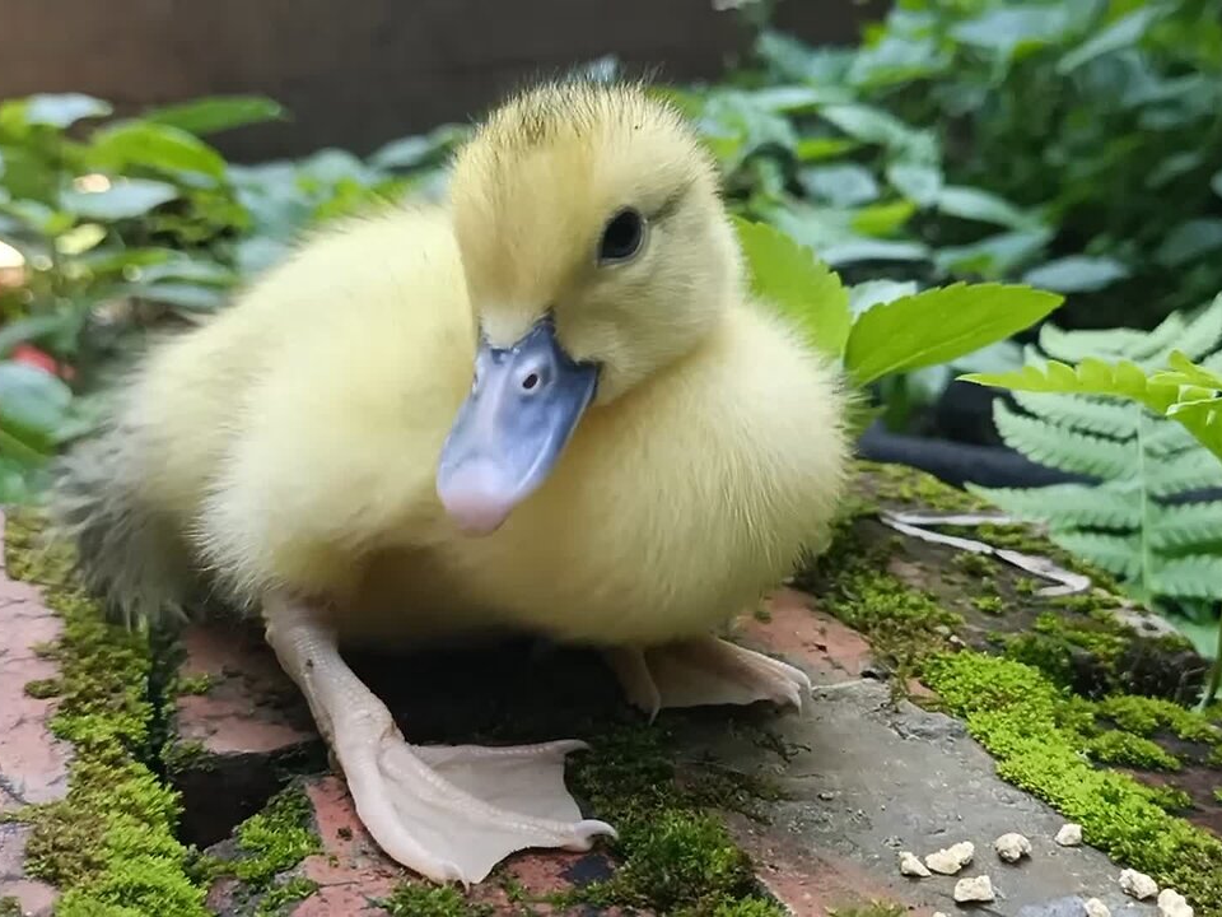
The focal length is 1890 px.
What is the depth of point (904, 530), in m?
0.386
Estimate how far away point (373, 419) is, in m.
0.283
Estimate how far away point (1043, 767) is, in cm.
30.5
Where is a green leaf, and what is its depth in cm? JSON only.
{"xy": [941, 326], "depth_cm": 34.8}
